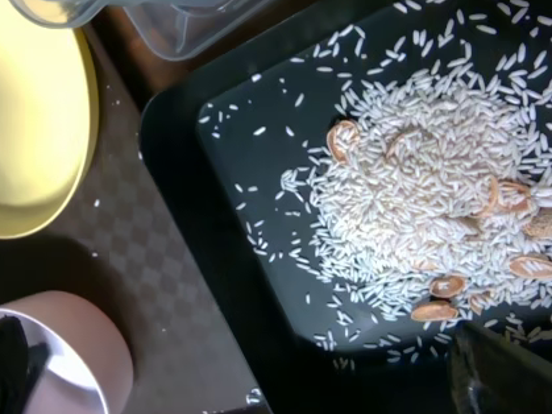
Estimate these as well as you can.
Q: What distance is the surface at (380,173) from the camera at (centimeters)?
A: It's roughly 19.9 cm from the lens.
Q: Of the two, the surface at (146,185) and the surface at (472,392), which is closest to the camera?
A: Looks like the surface at (472,392).
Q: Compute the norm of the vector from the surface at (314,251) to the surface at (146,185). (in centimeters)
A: ~10.1 cm
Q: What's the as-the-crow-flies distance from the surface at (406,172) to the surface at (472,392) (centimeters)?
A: They're about 11.9 cm apart.
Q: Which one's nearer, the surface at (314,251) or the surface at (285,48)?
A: Looks like the surface at (285,48).
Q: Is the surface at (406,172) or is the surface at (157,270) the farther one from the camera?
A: The surface at (157,270) is the farther one.
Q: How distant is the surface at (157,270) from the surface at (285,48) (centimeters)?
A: 14.9 cm
